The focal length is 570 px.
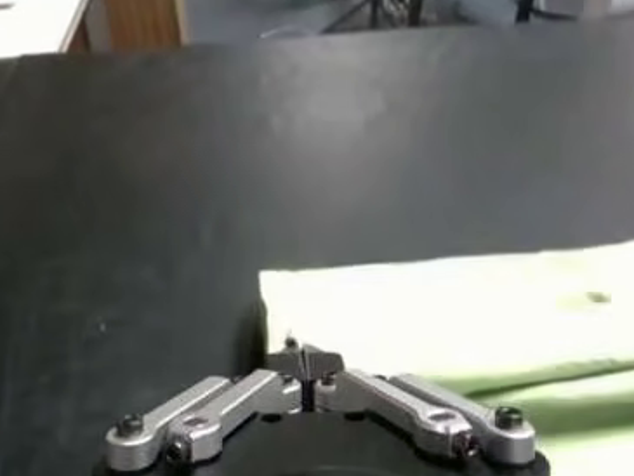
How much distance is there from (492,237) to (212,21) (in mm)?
2763

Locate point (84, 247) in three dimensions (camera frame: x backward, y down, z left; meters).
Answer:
(-0.344, 0.006, 0.144)

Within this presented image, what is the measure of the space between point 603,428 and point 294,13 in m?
2.91

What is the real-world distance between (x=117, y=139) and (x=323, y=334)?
26.1 cm

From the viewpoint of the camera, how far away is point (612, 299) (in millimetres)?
298

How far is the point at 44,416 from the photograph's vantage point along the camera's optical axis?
0.26 meters

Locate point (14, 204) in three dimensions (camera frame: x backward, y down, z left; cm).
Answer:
(-37.4, -2.3, 20.6)

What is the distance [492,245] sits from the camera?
0.36m

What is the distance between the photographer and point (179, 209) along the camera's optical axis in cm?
37.4

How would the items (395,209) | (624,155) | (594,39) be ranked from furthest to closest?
1. (594,39)
2. (624,155)
3. (395,209)

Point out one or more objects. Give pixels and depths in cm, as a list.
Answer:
- shirt (556, 320): 27.9 cm

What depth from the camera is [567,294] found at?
304mm

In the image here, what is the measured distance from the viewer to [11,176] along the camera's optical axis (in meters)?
0.40

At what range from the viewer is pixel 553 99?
50.0 cm

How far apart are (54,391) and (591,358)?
24.7 cm

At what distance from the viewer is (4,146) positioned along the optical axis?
0.43m

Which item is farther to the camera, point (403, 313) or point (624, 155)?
point (624, 155)

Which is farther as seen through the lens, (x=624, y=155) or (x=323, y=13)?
(x=323, y=13)
